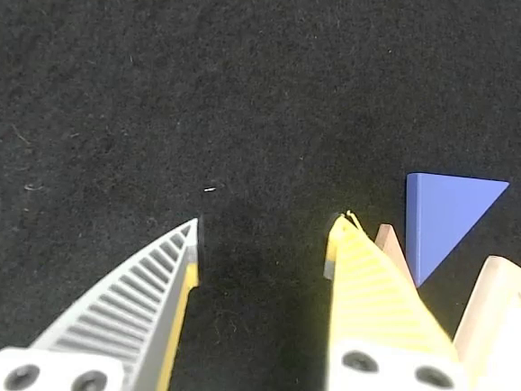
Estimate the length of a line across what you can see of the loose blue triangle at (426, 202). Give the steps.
True span ~ 3.2 cm
Opposite edges: (406, 184), (464, 236)
Span in the image = sqrt((464 - 406)**2 + (236 - 184)**2) = 78 px
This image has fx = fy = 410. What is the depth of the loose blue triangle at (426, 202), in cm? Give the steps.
Distance = focal length * true span / span in the image = 410 * 3.2 / 78 = 16.8 cm
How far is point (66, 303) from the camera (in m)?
0.143
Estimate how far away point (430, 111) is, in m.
0.183
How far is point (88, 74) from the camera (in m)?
0.152
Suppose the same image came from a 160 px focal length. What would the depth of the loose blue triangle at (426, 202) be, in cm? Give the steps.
Distance = focal length * true span / span in the image = 160 * 3.2 / 78 = 6.6 cm
